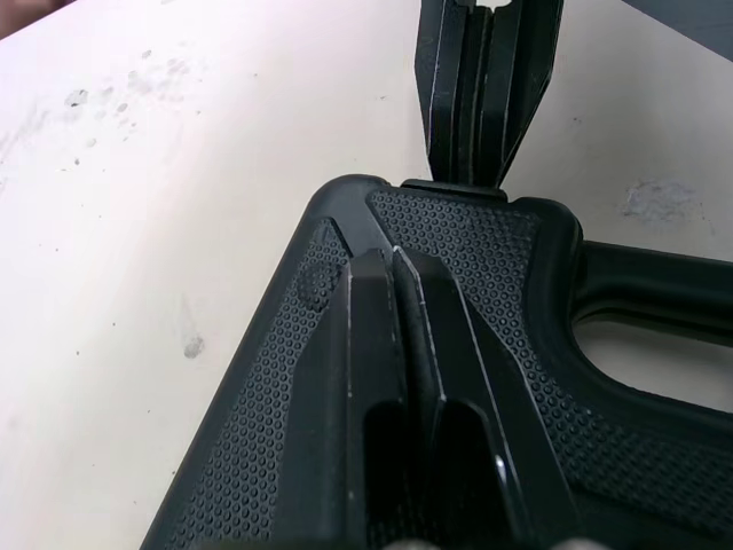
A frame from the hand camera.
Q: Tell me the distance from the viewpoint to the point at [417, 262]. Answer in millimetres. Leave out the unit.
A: 89
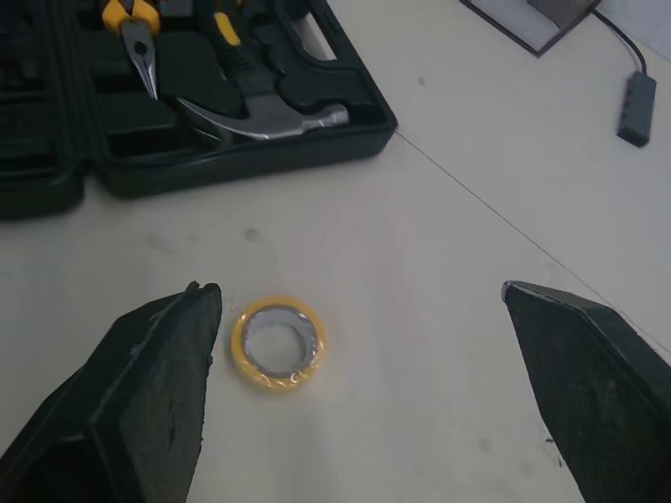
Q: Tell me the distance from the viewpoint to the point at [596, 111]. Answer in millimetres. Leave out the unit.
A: 385
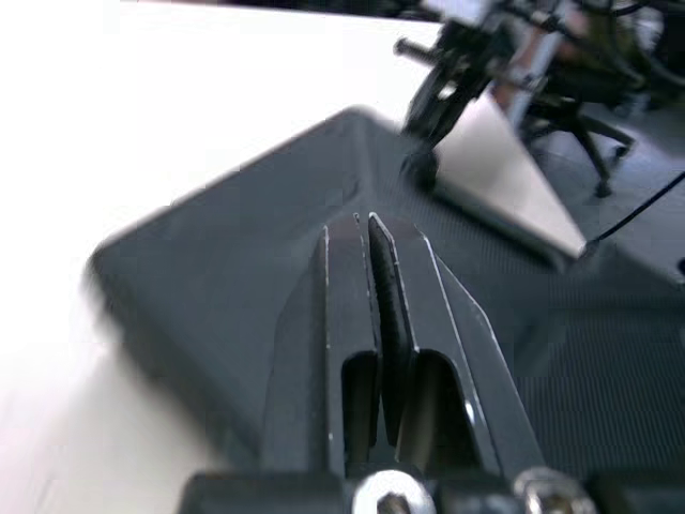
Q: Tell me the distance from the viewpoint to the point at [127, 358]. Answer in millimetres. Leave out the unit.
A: 196
